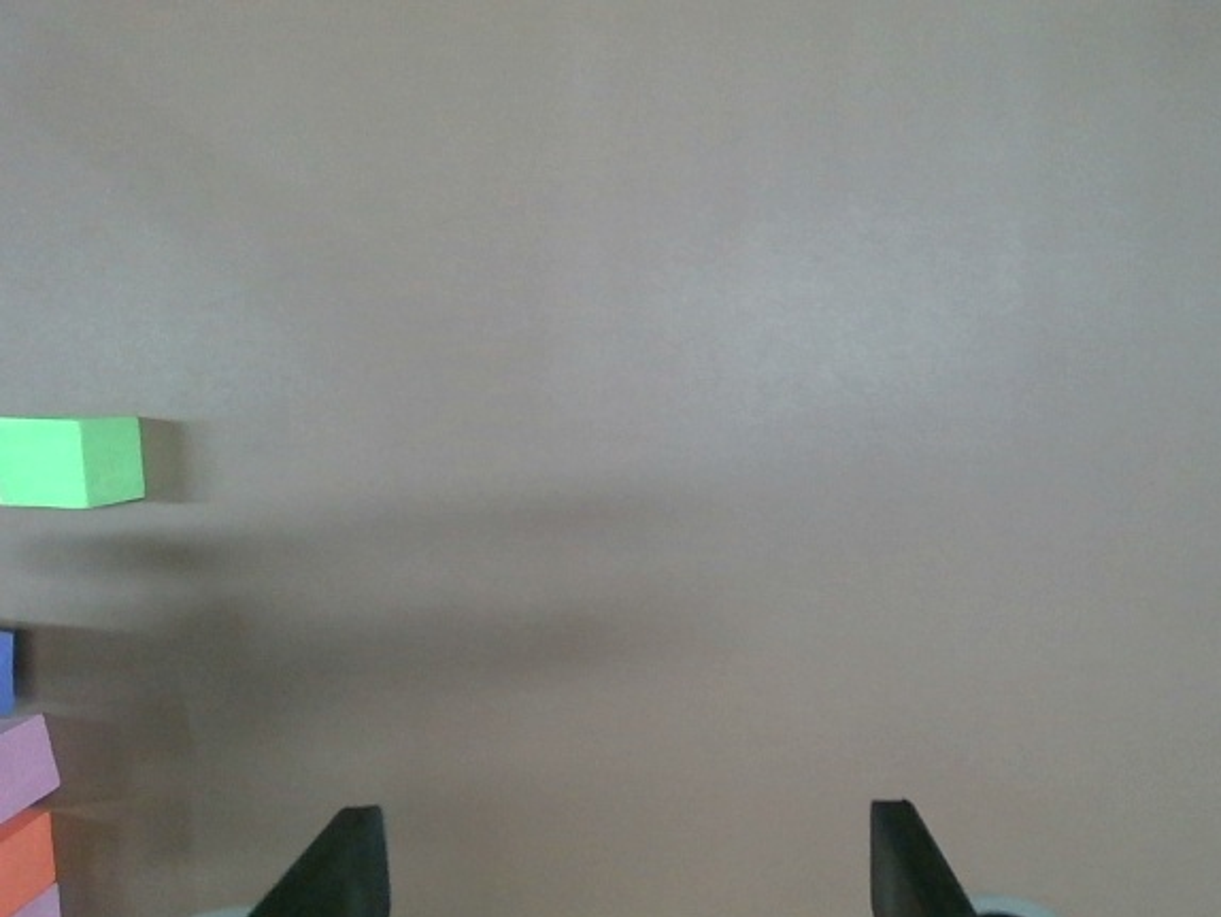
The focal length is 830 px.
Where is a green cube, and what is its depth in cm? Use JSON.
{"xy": [58, 462], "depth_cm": 53.4}
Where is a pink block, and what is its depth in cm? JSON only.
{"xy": [15, 749], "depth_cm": 59.6}
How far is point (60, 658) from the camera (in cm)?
62.7
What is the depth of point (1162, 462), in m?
0.594
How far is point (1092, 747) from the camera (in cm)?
62.4
